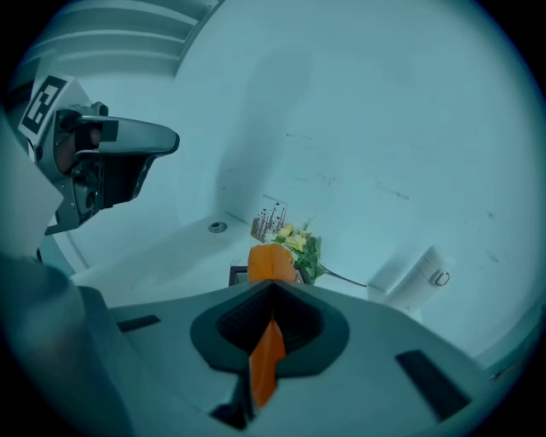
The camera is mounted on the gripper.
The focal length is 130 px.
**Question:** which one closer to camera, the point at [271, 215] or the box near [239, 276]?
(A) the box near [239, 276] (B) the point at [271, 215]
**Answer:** A

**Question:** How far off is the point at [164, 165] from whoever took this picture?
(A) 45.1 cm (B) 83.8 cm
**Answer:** A

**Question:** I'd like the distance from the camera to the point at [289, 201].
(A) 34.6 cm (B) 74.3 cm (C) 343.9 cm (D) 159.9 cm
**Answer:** A

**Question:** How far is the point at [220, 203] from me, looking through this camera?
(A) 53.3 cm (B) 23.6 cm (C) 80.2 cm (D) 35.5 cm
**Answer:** A

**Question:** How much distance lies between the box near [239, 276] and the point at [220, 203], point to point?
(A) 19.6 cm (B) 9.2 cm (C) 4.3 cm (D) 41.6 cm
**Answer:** D

